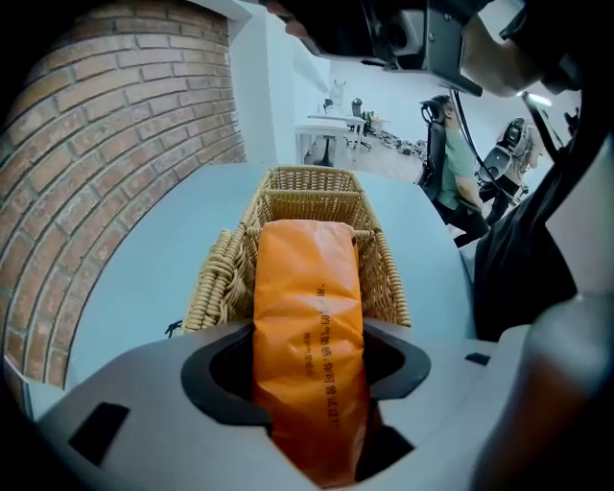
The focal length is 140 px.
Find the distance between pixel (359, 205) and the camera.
15.8 centimeters.

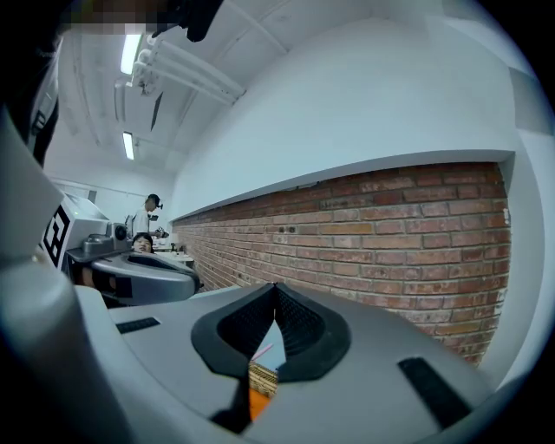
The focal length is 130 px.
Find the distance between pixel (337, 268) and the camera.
51.8 centimeters.

